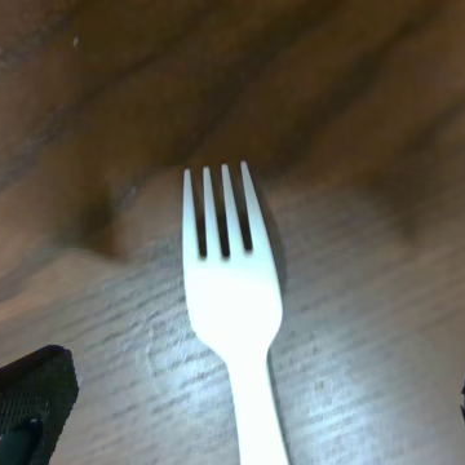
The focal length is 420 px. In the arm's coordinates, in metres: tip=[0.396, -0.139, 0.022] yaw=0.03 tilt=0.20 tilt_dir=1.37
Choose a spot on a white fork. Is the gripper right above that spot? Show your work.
White fork: pixel (231, 283)
Where the gripper would land: (262, 334)
Error right in the picture ~ -0.009 m
Error up in the picture ~ 0.015 m
Picture right, in the arm's axes = (cos(yaw), sin(yaw)) = (cos(0.03), sin(0.03)) = (1.000, 0.030)
Picture up, in the arm's axes = (-sin(yaw), cos(yaw)) = (-0.030, 1.000)
Move = error right * picture right + error up * picture up = -0.009 * (1.000, 0.030) + 0.015 * (-0.030, 1.000) = (-0.009, 0.015) m
Goal = tip + move = (0.396, -0.139) + (-0.009, 0.015) = (0.387, -0.124) m
Length of the move = sqrt((-0.009)**2 + 0.015**2) = 0.017 m
Lined up (within 0.02 m)? 0.017 < 0.02, so yes
